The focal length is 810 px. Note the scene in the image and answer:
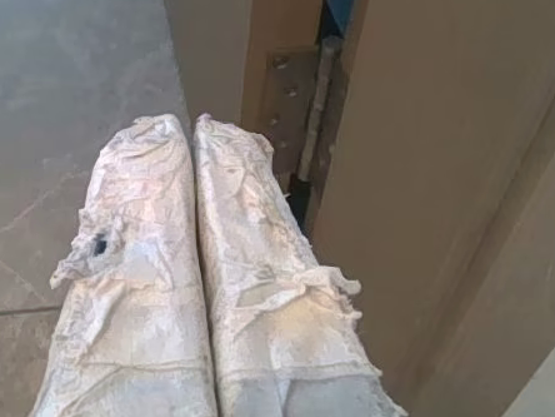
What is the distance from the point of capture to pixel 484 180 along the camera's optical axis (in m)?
0.439

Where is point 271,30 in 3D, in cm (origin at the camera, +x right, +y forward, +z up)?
(-0.7, 64.2, 14.0)

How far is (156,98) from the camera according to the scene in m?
1.075

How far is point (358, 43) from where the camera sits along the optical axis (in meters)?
0.595

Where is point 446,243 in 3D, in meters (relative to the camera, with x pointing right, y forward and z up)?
(0.092, 0.486, -0.019)

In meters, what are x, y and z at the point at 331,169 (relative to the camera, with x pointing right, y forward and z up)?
(0.039, 0.667, 0.032)

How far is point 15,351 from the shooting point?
2.675 ft

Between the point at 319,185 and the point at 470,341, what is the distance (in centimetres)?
24.2

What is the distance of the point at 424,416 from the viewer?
1.990 feet

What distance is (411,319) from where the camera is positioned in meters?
0.548

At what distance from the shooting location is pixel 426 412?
603mm

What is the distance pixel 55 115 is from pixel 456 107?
27.53 inches

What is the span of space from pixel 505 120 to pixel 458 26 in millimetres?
61

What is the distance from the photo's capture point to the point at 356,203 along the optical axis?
619 millimetres

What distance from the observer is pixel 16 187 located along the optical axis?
950mm
